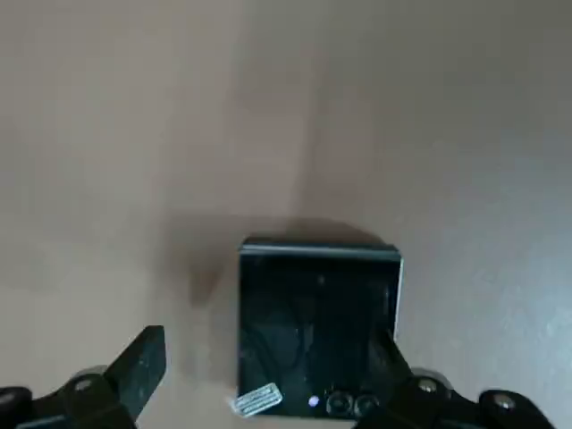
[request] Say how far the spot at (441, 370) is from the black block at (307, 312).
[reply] 7.6cm.
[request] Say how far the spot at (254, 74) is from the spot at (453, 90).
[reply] 8.9cm.
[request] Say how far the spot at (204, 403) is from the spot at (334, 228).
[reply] 10.9cm.
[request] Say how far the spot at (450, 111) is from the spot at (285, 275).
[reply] 10.3cm.
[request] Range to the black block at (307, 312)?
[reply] 15.1cm.
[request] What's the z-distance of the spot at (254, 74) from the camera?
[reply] 15.5cm.
